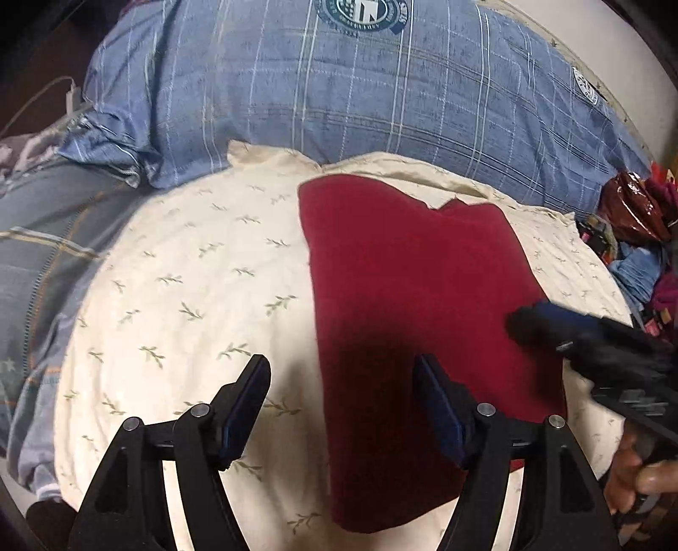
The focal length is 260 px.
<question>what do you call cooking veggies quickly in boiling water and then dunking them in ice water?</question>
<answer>blanching</answer>
<question>Camera distance of the cream leaf-print pillow at pixel (191, 297) (cm)? Just the number.</question>
<answer>19</answer>
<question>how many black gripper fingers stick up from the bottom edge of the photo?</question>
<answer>two</answer>
<question>Checking: how far is the cream leaf-print pillow at pixel (191, 297) from pixel (406, 293) (cm)? Just the number.</question>
<answer>16</answer>
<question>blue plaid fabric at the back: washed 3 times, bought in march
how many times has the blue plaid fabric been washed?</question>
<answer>it's been washed 3 times.</answer>
<question>Is pixel (474, 291) more distant from the camera than 30 cm? (Y/N)</question>
<answer>N</answer>
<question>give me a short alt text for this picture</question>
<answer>dark red cloth on leaf-print fabric</answer>
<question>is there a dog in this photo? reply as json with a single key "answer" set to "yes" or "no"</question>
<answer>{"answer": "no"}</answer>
<question>What's the as-the-crow-flies distance from pixel (216, 347) to the half-folded red garment at pixel (415, 297) (cm)? Just the number.</question>
<answer>14</answer>
